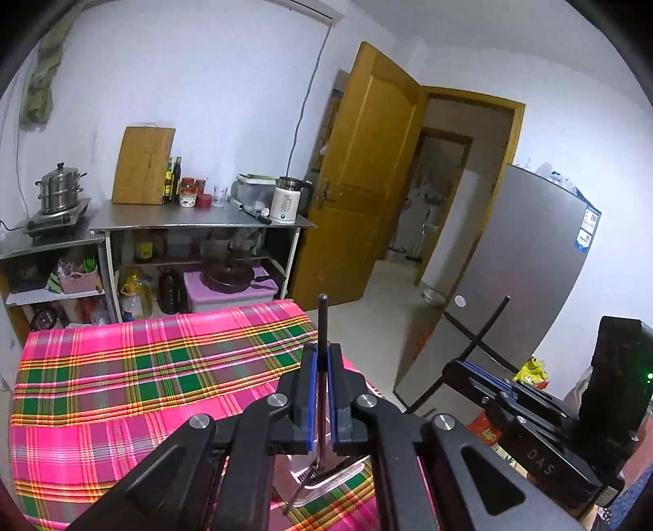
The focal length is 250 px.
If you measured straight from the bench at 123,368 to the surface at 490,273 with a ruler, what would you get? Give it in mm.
1265 millimeters
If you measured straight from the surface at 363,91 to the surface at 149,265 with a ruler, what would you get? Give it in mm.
1643 millimeters
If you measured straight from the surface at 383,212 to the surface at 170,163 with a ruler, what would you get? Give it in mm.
1566 millimeters
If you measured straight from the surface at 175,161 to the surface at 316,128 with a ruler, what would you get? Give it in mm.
990 millimeters
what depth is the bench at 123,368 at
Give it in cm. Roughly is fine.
35 centimeters
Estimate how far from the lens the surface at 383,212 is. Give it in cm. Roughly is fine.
191 centimeters
